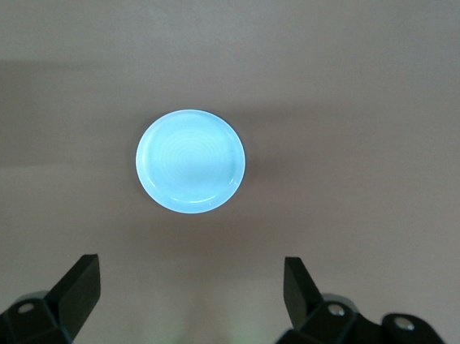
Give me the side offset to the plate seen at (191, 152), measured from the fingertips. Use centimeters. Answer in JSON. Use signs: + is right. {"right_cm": -2.8}
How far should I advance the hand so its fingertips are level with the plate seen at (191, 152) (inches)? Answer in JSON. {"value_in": 15.2}
